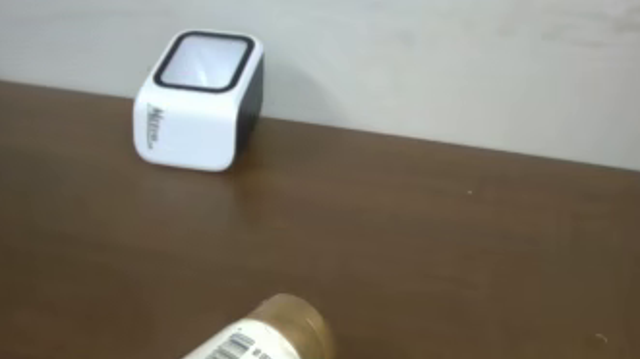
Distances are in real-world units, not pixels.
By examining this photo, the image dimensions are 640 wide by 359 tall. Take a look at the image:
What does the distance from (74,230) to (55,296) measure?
77 millimetres

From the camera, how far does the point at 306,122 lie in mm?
654

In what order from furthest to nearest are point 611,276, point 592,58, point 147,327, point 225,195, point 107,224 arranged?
point 592,58, point 225,195, point 107,224, point 611,276, point 147,327

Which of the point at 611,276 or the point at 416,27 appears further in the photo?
the point at 416,27

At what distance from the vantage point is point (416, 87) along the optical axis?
611mm

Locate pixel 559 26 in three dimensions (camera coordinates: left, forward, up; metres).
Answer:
(-0.215, 0.554, 0.137)

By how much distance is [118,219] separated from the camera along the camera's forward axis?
0.472 metres

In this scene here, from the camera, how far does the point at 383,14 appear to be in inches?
23.20

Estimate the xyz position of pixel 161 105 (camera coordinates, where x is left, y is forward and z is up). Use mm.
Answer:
(130, 529, 61)

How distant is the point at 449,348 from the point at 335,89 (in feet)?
1.106

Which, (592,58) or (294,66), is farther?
(294,66)

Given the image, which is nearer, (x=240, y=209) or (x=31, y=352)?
(x=31, y=352)

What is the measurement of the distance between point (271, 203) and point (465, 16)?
249mm

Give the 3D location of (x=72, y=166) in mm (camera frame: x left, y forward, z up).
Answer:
(209, 542, 10)

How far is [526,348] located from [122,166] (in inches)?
14.23

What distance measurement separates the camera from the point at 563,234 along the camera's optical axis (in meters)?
0.478

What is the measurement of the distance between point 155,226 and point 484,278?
0.783 ft

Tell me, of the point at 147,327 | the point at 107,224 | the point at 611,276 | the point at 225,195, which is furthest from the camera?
the point at 225,195

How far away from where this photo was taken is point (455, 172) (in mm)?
567

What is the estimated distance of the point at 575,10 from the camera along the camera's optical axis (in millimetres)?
546

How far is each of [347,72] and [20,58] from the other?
0.366 m

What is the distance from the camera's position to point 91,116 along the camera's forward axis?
64.2 cm

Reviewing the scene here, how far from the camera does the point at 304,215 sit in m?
0.489
